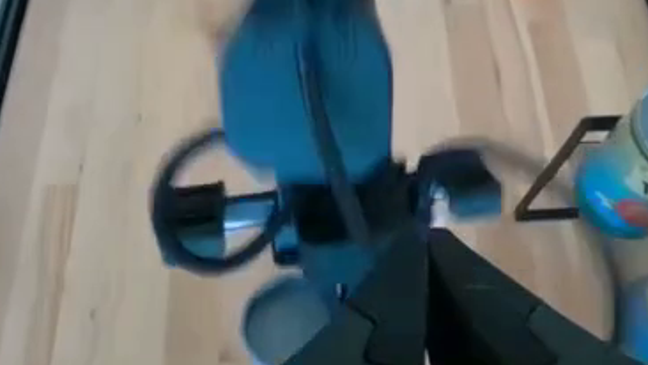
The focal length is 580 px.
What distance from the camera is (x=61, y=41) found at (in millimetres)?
642

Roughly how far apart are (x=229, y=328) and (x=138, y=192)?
0.161m

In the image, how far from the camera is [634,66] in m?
0.609

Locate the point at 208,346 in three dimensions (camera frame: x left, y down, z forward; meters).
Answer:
(0.098, 0.140, 0.505)

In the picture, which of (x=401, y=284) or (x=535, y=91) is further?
(x=535, y=91)

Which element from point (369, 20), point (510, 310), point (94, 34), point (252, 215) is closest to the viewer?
point (510, 310)

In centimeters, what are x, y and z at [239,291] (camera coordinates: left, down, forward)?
(7.4, 9.6, 52.3)

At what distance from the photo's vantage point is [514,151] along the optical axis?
572 millimetres

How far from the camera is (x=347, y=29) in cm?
18.7

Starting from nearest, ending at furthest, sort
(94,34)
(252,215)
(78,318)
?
1. (252,215)
2. (78,318)
3. (94,34)

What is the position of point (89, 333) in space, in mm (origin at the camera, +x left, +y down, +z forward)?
(201, 130, 513)

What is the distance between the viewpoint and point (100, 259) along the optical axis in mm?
540

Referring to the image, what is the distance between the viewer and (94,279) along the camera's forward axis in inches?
20.96

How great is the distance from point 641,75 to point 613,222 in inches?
12.45

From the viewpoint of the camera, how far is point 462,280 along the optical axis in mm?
83

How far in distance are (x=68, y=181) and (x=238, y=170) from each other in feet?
0.539

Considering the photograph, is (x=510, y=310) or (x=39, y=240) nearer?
(x=510, y=310)

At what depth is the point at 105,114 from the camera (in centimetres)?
60.3

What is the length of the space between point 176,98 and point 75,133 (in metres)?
0.105

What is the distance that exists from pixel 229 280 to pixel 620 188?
13.18 inches

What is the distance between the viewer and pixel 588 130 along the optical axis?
383 mm

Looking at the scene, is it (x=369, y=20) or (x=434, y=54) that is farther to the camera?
(x=434, y=54)

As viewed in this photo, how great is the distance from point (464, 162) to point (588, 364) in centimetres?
25.6
